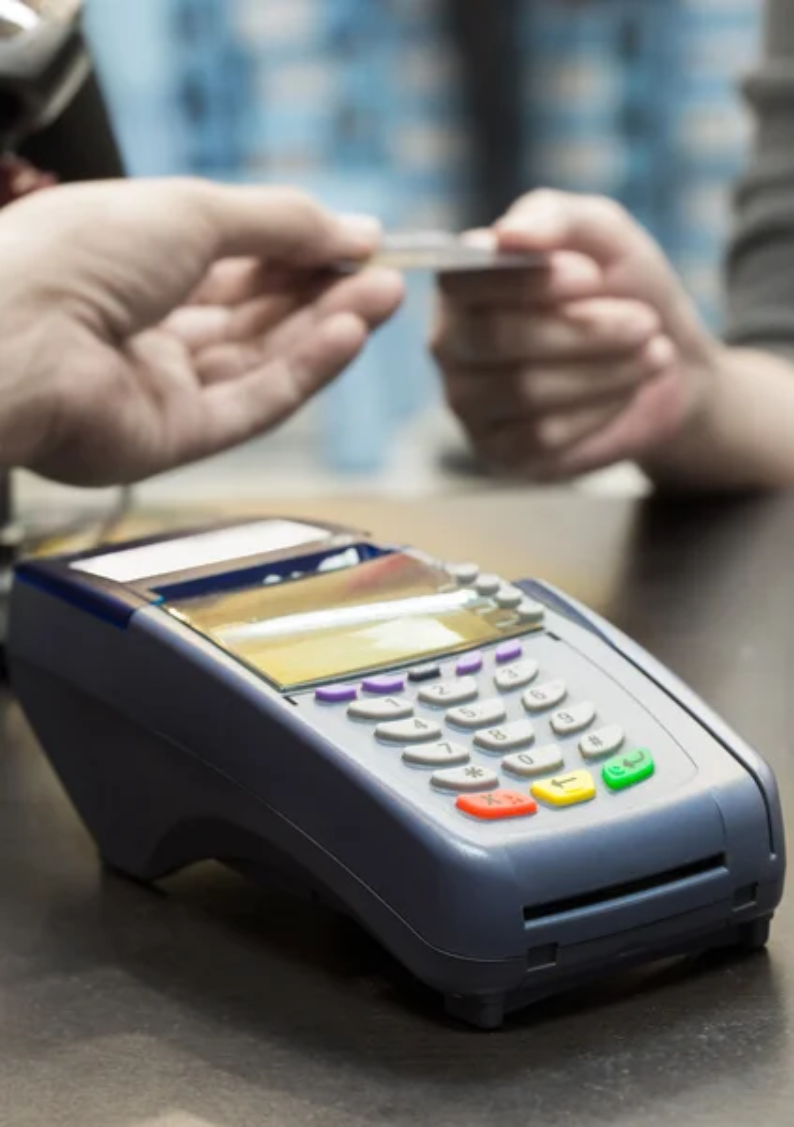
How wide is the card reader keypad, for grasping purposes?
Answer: 0.045 m.
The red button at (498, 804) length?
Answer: 0.015 m.
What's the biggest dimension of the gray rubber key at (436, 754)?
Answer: 0.013 m.
